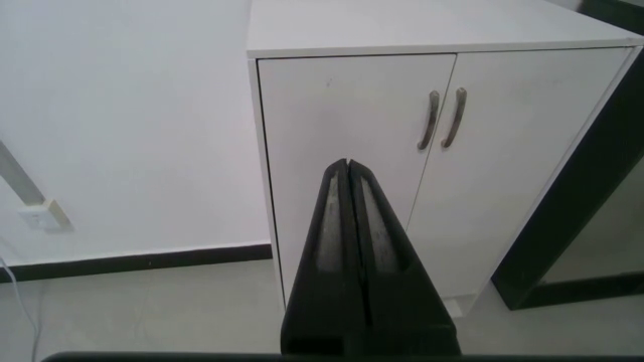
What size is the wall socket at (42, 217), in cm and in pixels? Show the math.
Actual size ~ 8.0 cm
Opposite edges: (27, 223), (62, 212)
Size in the image = sqrt((62 - 27)**2 + (223 - 212)**2) = 37 px
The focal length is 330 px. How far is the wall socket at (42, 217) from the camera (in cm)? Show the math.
Depth = focal length * actual size / size in the image = 330 * 8.0 / 37 = 71.4 cm
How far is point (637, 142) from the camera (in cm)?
49.2
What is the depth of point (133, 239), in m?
0.807
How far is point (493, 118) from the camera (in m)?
0.405
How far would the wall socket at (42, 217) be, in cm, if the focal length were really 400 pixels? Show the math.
Depth = focal length * actual size / size in the image = 400 * 8.0 / 37 = 86.5 cm
